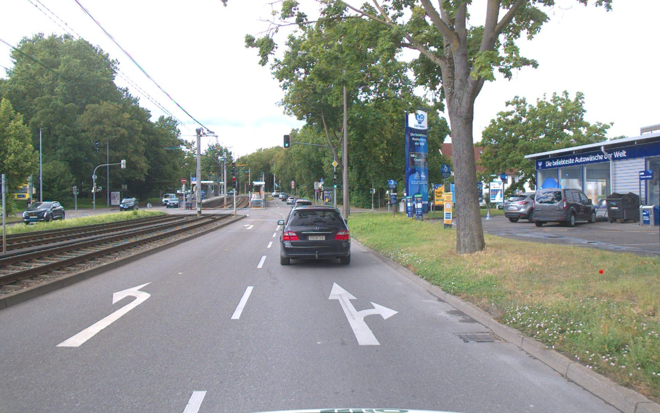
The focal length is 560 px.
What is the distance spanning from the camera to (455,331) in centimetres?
683

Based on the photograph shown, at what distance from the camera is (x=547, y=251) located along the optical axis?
38.1 ft

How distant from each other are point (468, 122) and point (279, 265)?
18.7ft

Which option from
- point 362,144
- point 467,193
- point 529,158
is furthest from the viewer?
point 362,144

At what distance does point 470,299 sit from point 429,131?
37.4m

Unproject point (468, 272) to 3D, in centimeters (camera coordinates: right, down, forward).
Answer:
(248, 122, 1034)

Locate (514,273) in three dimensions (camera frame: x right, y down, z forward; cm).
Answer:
(315, 118, 975)

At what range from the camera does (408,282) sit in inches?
434

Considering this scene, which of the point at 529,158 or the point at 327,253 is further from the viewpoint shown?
the point at 529,158

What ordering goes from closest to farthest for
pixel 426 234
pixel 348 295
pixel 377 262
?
1. pixel 348 295
2. pixel 377 262
3. pixel 426 234

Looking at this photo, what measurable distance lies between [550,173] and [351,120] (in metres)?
14.7

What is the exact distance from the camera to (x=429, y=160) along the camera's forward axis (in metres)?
43.8

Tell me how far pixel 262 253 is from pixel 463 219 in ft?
22.2

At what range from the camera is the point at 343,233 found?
1303 centimetres

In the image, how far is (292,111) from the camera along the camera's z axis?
41877 millimetres

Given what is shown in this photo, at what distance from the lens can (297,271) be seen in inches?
506

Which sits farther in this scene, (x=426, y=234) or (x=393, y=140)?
(x=393, y=140)

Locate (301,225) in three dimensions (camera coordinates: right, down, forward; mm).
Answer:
(-785, 487, 12921)

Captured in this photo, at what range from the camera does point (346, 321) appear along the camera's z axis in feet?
24.3

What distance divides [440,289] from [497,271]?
1561mm

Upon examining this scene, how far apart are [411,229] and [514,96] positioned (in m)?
32.5

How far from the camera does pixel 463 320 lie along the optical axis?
7538 mm

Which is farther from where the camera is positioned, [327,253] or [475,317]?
[327,253]
